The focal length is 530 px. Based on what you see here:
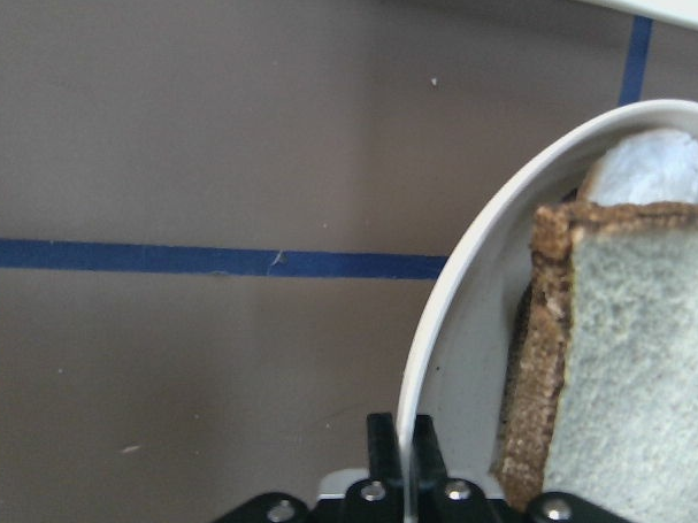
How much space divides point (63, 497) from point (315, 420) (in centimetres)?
9.8

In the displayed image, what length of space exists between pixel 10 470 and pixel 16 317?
5.8cm

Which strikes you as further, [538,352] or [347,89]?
[347,89]

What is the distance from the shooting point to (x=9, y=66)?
16.7 centimetres

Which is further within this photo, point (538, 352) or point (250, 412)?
point (250, 412)

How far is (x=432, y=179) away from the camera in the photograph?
20.7cm

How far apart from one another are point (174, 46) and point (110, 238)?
6.8 cm

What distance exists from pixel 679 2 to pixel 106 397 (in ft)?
0.88

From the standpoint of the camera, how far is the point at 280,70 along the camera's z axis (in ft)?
0.61

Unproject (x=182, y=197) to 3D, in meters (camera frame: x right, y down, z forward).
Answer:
(-0.058, -0.023, 0.187)

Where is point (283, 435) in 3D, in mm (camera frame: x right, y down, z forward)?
(-26, 70, 216)

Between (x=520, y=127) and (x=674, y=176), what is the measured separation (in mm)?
64

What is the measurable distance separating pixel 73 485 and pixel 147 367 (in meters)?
0.05

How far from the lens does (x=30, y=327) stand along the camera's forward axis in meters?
0.18

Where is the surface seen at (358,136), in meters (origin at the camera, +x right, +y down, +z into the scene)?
(0.003, -0.046, 0.197)

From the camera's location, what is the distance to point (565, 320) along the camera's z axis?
0.14 metres

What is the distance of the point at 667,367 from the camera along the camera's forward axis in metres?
0.15

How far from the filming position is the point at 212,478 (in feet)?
0.70

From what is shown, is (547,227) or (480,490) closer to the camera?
(480,490)

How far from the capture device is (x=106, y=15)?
0.17 metres

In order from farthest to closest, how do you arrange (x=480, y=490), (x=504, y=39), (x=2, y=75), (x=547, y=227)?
(x=504, y=39), (x=2, y=75), (x=547, y=227), (x=480, y=490)

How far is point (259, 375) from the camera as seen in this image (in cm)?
20.8

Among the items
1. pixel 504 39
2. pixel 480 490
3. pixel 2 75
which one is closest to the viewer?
pixel 480 490
